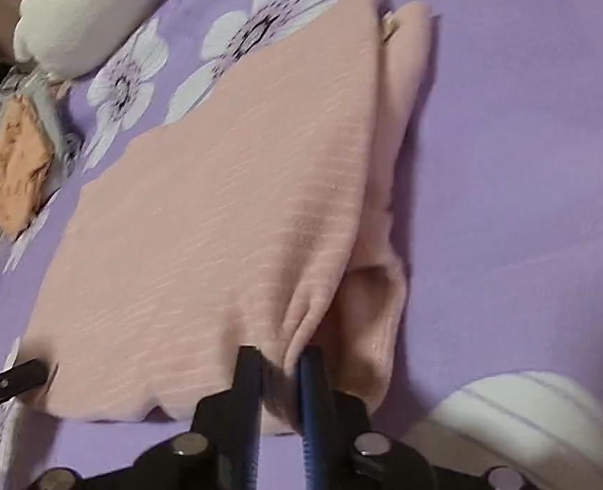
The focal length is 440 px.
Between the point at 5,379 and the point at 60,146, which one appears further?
the point at 60,146

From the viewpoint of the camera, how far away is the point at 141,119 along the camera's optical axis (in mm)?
475

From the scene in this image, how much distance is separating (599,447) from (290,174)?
0.471ft

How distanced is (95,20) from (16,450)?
0.541m

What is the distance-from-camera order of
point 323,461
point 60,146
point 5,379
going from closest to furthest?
point 323,461 → point 5,379 → point 60,146

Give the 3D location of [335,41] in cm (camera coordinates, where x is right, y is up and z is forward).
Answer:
(1.9, 10.8, 21.2)

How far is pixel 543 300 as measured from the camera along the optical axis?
108 millimetres

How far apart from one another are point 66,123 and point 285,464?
0.751 metres

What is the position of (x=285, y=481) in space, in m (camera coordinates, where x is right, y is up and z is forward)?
(-0.005, -0.081, 0.133)

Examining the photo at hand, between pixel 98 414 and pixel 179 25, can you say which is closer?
pixel 98 414

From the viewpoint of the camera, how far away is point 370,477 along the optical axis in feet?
0.243

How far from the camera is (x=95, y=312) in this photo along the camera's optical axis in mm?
270

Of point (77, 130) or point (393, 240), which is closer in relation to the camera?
point (393, 240)

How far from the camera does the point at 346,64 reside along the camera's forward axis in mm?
193

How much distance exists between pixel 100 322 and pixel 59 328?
3.14 inches

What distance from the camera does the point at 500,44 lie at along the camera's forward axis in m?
0.162

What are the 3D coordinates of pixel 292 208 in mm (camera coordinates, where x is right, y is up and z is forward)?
(-3, 13, 155)

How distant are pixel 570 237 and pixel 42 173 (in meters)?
0.757

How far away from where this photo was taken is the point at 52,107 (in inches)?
25.44

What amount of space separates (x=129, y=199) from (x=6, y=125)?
1.855 feet

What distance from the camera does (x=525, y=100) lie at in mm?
140

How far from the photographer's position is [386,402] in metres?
0.125

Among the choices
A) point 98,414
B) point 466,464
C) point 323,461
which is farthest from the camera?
point 98,414
